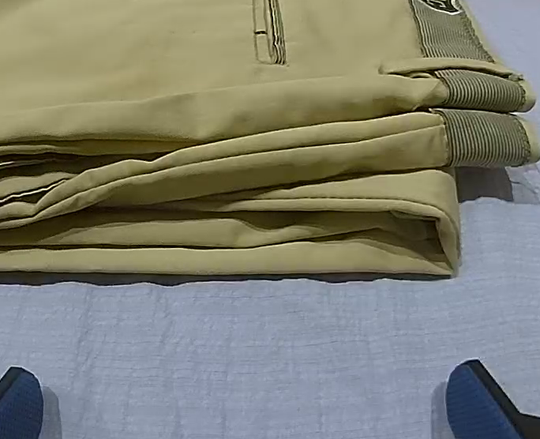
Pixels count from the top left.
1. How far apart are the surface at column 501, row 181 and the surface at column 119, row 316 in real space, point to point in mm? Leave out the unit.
138
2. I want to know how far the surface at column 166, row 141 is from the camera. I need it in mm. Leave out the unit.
135
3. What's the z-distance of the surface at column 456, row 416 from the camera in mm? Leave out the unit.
104
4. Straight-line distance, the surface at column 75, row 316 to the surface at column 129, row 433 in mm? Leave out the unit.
38
